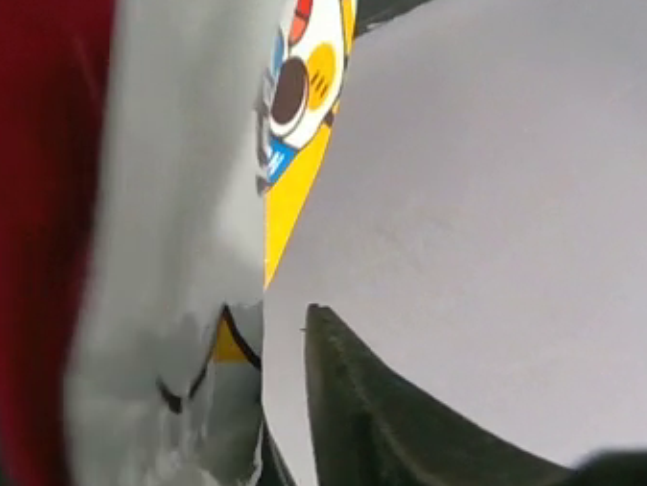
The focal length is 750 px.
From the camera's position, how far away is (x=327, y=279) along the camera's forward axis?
0.74m

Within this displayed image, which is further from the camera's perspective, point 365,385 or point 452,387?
point 452,387

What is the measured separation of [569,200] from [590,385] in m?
0.16

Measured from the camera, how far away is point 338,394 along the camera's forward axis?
10.9 centimetres

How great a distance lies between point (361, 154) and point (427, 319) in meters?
0.17

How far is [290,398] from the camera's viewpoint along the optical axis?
743 mm

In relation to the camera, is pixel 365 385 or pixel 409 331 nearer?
pixel 365 385

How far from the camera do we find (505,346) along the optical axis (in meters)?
0.70

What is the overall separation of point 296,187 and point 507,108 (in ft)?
1.60

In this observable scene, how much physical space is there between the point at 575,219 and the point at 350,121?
227 mm

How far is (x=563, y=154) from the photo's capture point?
0.70 metres

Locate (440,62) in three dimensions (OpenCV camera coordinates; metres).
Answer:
(0.111, -0.173, 0.731)

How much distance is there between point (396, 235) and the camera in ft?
2.40

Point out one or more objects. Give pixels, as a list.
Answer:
- bag (206, 48)

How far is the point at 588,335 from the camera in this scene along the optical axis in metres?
0.69

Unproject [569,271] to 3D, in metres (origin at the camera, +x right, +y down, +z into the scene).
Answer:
(0.218, 0.025, 0.696)

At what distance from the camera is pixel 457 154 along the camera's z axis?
28.45 inches
